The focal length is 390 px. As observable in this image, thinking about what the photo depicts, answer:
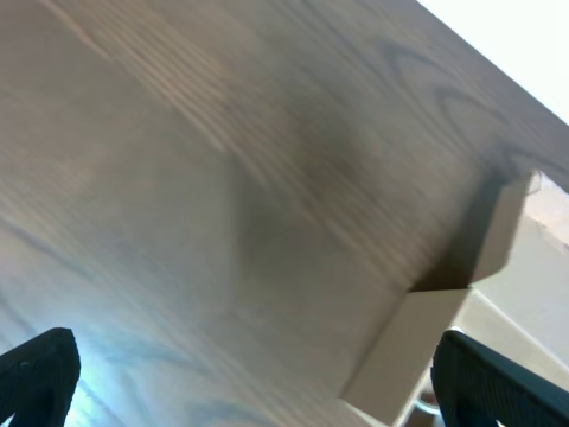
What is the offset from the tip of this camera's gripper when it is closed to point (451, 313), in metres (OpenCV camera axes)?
(0.145, 0.049, 0.233)

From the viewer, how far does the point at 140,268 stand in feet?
1.176

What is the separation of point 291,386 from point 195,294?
5.07 inches

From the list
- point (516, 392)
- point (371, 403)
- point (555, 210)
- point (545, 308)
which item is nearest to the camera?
point (516, 392)

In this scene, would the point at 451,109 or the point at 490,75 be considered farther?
the point at 490,75

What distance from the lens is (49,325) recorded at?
325 millimetres

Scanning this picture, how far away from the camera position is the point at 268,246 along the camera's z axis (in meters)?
0.399

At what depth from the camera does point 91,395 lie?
323 mm

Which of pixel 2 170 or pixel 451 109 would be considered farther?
pixel 451 109

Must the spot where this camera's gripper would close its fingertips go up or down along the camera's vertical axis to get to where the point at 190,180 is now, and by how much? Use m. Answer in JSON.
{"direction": "up", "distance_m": 0.068}

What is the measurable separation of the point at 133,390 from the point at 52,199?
0.634ft

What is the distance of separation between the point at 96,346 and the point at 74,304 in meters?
0.044

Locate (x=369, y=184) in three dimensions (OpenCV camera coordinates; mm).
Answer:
(95, -33, 449)

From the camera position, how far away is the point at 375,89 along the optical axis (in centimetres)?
48.2

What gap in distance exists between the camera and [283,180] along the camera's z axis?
42.0 centimetres

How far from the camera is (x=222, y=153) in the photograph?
0.408 m

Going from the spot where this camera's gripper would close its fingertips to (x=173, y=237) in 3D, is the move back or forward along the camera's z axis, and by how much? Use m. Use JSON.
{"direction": "forward", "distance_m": 0.279}

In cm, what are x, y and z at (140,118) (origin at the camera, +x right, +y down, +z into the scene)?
(-15.1, -10.0, 39.1)

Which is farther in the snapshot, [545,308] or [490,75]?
[490,75]

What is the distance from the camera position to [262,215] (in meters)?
0.405

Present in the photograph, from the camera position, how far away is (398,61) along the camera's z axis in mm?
503

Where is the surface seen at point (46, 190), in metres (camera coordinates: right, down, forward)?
(-0.228, -0.022, 0.350)

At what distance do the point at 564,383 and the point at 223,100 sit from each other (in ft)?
1.351

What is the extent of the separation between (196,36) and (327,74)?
16.0 cm

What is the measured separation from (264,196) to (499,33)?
0.384m

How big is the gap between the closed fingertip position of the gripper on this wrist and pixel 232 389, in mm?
297

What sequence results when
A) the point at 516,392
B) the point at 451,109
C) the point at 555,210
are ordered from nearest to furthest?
the point at 516,392 < the point at 555,210 < the point at 451,109
